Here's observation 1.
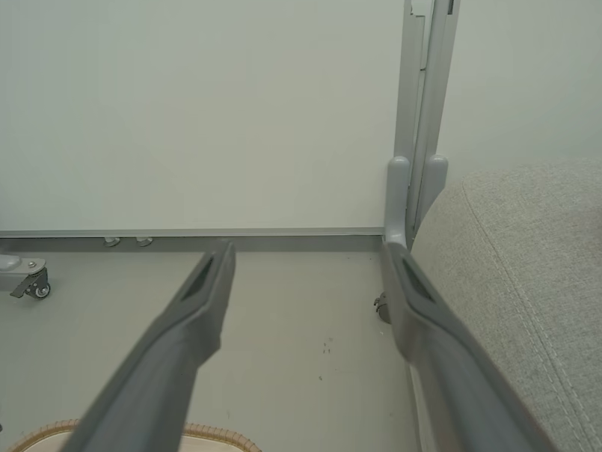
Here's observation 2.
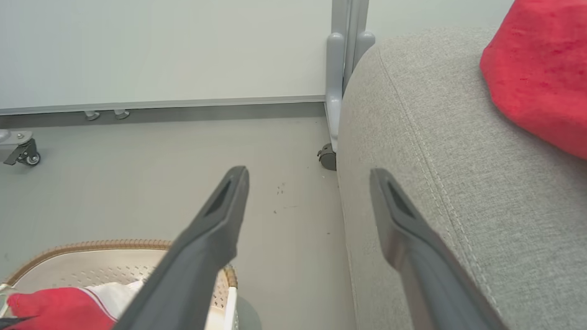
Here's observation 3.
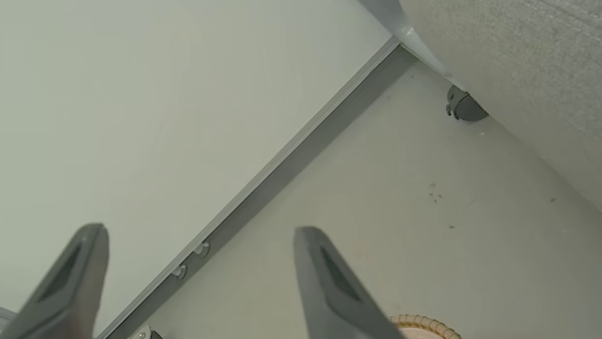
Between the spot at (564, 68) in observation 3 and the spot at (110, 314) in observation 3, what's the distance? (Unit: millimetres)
995
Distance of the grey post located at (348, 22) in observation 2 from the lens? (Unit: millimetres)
646
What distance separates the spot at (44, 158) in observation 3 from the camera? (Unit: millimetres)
757
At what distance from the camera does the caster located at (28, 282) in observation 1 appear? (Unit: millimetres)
735
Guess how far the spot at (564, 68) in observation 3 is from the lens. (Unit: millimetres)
288
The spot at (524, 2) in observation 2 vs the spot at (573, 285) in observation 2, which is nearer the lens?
spot at (573, 285) in observation 2
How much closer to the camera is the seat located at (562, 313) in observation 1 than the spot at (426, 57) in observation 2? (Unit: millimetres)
98
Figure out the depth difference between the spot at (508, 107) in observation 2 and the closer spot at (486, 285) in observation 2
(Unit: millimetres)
56
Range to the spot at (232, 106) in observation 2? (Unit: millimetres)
873
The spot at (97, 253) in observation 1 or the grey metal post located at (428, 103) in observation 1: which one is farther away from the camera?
spot at (97, 253) in observation 1
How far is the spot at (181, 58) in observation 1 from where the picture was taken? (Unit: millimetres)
606
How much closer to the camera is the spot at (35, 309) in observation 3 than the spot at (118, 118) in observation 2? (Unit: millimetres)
788
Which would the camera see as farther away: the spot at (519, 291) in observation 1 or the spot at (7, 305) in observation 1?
spot at (7, 305) in observation 1
